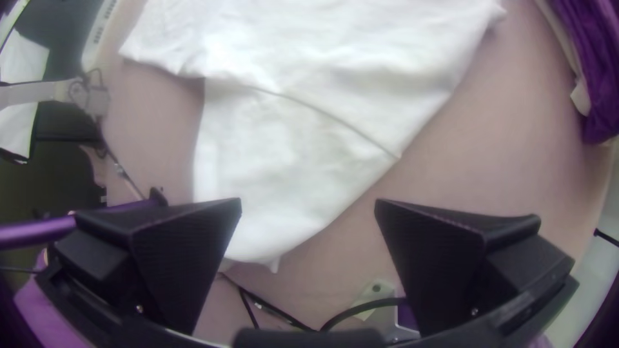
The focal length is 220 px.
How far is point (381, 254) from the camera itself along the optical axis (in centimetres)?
17.6

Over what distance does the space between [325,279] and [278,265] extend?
0.169 ft

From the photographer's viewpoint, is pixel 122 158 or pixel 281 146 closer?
pixel 281 146

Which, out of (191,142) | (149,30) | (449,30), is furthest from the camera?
(149,30)

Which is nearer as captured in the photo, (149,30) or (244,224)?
(244,224)

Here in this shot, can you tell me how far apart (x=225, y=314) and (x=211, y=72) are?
0.329 meters

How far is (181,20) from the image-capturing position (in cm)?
25.5

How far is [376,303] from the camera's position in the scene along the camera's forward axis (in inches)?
6.83

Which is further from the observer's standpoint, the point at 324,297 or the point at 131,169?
the point at 131,169

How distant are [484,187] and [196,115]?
1.018 feet

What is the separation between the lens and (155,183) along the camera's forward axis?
0.895ft

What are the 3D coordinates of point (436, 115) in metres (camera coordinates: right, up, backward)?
(0.105, 0.027, -0.161)

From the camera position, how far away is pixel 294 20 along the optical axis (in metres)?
0.198

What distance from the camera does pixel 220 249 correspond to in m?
0.084

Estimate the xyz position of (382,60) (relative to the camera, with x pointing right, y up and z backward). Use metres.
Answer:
(0.061, 0.075, -0.172)

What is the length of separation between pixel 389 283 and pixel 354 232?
6.6 centimetres

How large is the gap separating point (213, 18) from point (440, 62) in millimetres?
264

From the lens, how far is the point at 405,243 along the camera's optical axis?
0.080 metres

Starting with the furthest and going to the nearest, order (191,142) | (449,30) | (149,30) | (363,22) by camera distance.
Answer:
(149,30), (191,142), (363,22), (449,30)

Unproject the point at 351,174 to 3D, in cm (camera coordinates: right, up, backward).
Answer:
(3.3, -2.2, -17.3)

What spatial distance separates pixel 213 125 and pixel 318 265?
0.570 ft

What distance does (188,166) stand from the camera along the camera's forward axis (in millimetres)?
245

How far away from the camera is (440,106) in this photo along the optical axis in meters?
0.159
